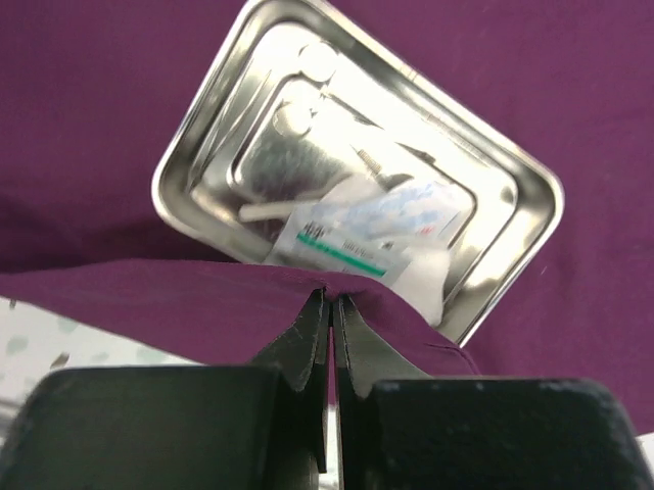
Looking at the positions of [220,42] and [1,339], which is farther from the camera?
[1,339]

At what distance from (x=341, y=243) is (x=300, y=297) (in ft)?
0.266

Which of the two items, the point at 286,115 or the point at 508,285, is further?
the point at 508,285

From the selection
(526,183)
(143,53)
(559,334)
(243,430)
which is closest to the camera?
(243,430)

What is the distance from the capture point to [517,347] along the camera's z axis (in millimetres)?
346

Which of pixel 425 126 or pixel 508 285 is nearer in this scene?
pixel 425 126

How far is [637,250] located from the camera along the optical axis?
12.90 inches

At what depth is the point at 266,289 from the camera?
230 mm

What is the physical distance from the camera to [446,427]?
0.102 feet

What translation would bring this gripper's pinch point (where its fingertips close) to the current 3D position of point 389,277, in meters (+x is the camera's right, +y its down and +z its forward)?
(0.042, 0.001, 0.153)

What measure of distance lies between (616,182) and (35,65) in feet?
1.392

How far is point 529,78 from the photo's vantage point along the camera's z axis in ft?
0.931

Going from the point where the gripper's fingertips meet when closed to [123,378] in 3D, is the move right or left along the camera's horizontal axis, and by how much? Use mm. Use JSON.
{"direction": "left", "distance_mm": 17}

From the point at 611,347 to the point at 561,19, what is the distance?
27.3 cm

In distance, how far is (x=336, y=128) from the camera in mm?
284

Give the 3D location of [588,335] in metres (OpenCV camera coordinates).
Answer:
(0.221, 0.073, 0.348)

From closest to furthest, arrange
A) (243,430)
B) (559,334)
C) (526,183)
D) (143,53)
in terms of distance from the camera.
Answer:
(243,430) < (143,53) < (526,183) < (559,334)

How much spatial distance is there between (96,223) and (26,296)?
73mm

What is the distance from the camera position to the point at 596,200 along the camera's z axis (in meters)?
0.313

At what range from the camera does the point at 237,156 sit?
28.4 centimetres

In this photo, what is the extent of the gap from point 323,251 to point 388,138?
0.094 m

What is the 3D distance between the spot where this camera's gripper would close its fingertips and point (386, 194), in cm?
14.7

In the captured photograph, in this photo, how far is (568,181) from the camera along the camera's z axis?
1.009 feet

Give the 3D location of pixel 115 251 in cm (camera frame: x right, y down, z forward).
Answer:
(-16.4, 0.0, 29.8)

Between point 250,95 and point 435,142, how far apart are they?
135mm

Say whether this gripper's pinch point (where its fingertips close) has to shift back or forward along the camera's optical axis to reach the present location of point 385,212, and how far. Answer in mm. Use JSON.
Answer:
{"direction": "forward", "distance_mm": 132}

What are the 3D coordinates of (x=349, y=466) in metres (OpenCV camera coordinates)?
(0.002, 0.034, 0.063)
